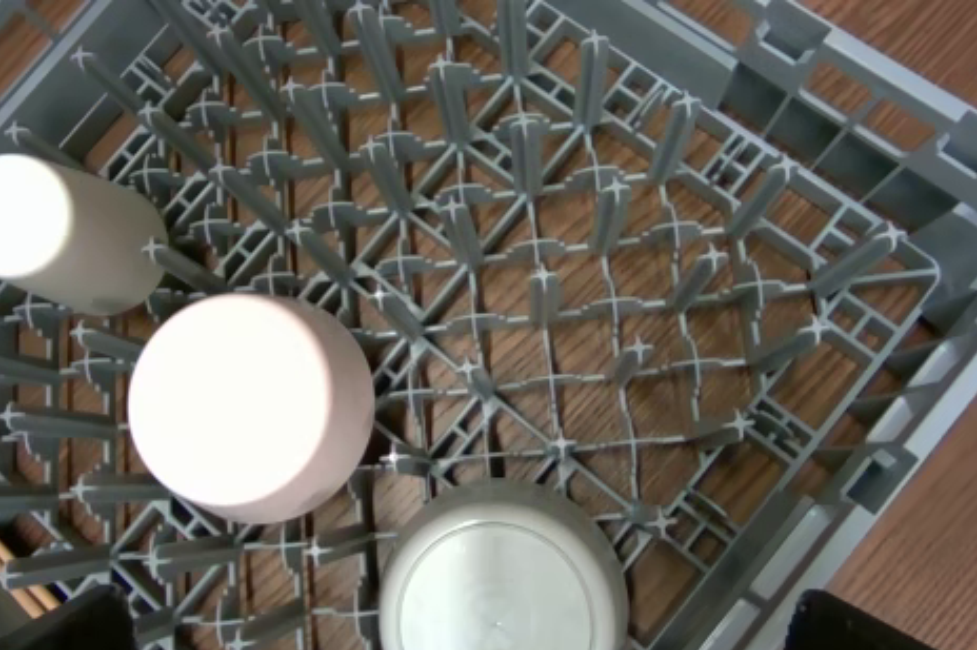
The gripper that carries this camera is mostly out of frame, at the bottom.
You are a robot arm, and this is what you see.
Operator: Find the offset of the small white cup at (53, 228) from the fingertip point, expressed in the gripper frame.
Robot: Go 7.2 inches left, 0.2 inches up and 9.2 inches forward.
